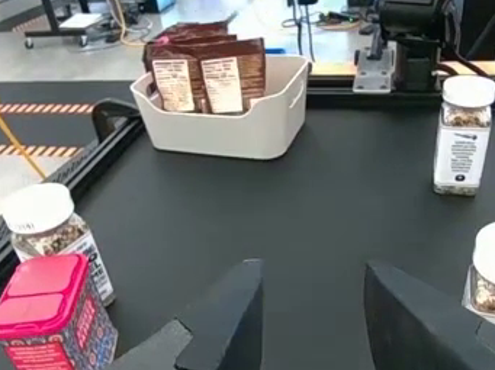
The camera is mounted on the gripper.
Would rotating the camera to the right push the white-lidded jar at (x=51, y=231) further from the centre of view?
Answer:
yes
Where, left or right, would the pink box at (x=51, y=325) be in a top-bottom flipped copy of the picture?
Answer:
left
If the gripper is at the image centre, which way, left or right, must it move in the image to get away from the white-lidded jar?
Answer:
right
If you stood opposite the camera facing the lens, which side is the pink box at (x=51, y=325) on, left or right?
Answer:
right
